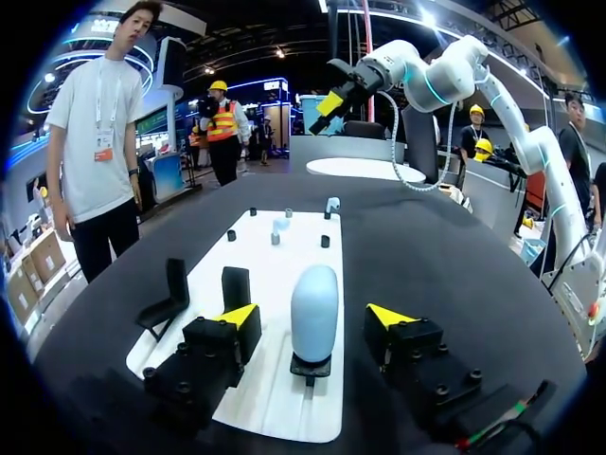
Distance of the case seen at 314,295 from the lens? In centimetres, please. 8.6 cm
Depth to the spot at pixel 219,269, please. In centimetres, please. 18.5 cm
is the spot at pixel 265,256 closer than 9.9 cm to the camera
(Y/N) N
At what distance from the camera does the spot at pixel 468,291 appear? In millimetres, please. 153 mm
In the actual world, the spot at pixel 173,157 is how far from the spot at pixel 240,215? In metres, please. 3.130 m
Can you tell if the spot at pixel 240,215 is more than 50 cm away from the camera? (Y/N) N
